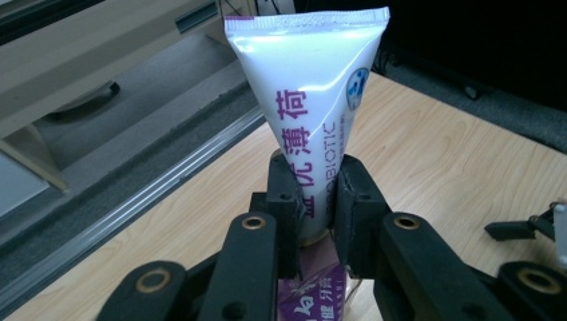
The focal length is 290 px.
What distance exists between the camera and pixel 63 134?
1546 millimetres

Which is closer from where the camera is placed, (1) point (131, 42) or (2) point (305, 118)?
(2) point (305, 118)

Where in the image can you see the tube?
[308,100]

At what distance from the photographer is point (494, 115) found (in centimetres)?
126.7

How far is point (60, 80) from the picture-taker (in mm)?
1088

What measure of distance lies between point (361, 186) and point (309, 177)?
0.01 metres

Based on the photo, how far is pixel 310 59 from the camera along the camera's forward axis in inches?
2.85

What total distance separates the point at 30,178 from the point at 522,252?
5.058 feet

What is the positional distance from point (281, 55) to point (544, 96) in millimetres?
1386

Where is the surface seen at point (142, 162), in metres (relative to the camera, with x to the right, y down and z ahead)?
(-0.660, 0.008, 1.350)

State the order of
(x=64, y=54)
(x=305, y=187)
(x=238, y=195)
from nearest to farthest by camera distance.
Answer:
(x=305, y=187) < (x=238, y=195) < (x=64, y=54)

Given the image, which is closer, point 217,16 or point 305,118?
point 305,118

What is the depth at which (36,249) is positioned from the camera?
114.0cm

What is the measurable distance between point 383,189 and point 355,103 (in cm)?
33.8

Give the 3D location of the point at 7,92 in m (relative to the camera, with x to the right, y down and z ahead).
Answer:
(-0.960, -0.236, 1.002)

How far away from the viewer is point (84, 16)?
3.405 feet

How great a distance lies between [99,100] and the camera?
5.532 ft

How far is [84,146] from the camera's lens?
146.2cm
